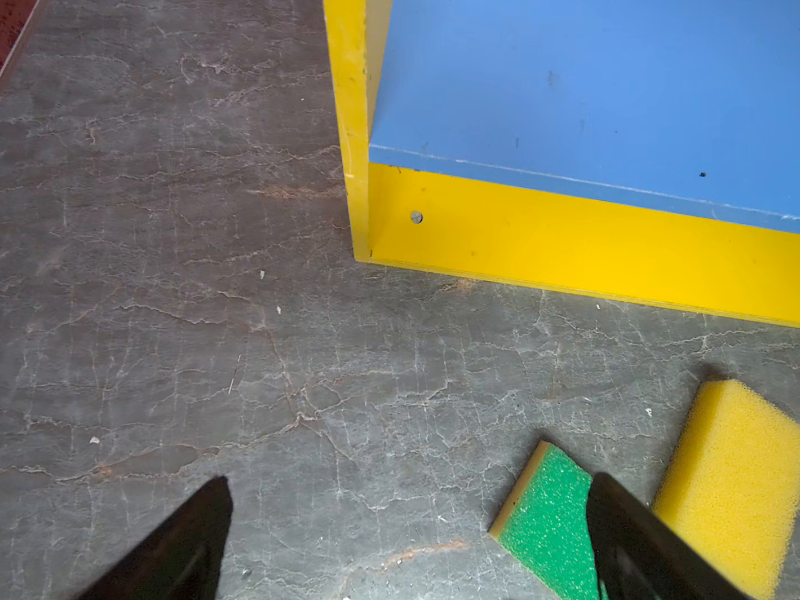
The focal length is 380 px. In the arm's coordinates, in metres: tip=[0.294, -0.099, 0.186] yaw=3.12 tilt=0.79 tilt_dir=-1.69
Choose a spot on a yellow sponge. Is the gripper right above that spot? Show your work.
Yellow sponge: at (734, 483)
Where the gripper would land: (383, 442)
Error right in the image ≈ 0.232 m
Error up in the image ≈ -0.024 m
Image right, in the arm's axes = (cos(yaw), sin(yaw)) = (cos(3.12), sin(3.12)) = (-1.000, 0.022)
Image up, in the arm's axes = (-sin(yaw), cos(yaw)) = (-0.022, -1.000)
Move = error right × image right + error up × image up = 0.232 × (-1.000, 0.022) + (-0.024) × (-0.022, -1.000) = (-0.231, 0.029) m
New position = tip + move = (0.294, -0.099) + (-0.231, 0.029) = (0.063, -0.070) m
Length of the move = √((-0.231)² + 0.029²) = 0.233 m
Lined up (within 0.02 m)? 0.233 ≥ 0.02, so no
